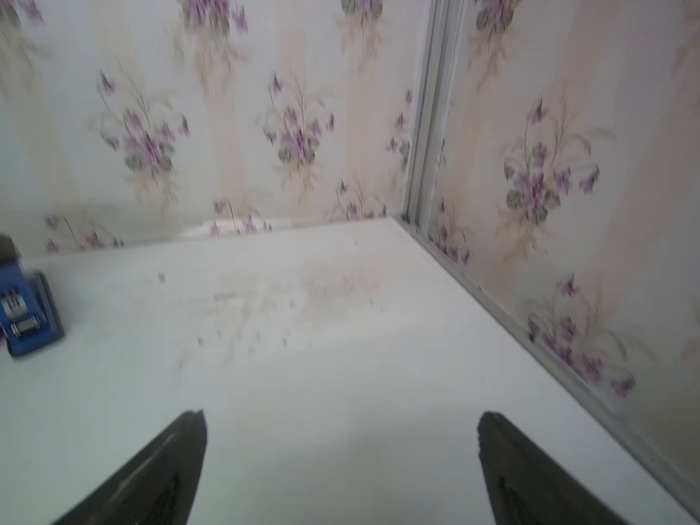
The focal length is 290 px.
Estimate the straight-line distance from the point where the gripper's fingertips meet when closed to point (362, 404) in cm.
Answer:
14.7

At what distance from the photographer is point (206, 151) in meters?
0.439

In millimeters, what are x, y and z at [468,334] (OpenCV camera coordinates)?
(117, 66, 300)

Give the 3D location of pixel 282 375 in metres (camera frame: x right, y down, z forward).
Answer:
(-0.058, 0.089, 0.249)

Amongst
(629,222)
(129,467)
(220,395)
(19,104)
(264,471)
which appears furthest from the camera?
(19,104)

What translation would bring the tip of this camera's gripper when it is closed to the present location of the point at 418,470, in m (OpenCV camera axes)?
(0.049, 0.077, 0.101)

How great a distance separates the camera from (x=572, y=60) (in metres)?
0.306

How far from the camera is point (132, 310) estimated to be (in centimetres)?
30.2

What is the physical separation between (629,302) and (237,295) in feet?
1.275

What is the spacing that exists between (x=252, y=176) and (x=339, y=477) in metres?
0.418

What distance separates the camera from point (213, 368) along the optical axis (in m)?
0.251

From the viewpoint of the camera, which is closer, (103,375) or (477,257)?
(103,375)

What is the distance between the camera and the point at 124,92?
0.377m

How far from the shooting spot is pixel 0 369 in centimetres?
23.7

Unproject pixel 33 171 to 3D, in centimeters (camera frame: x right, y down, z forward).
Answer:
(-43.4, -11.6, 37.9)

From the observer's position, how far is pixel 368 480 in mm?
190

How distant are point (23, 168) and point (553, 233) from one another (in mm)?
677

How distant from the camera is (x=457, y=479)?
0.636 ft

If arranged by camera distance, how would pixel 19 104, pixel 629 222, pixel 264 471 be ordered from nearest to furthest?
pixel 264 471 < pixel 629 222 < pixel 19 104

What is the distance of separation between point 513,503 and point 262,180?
0.484 meters

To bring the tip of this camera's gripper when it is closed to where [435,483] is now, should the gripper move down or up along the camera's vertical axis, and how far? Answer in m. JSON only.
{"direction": "down", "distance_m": 0.081}

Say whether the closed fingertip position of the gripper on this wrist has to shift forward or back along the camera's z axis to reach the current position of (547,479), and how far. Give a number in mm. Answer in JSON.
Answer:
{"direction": "back", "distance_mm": 27}

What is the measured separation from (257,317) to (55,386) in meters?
0.166

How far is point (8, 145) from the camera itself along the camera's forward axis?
14.17 inches

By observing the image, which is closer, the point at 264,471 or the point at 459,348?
the point at 264,471

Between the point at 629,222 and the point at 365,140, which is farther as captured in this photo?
the point at 365,140

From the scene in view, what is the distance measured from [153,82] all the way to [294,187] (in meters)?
0.235
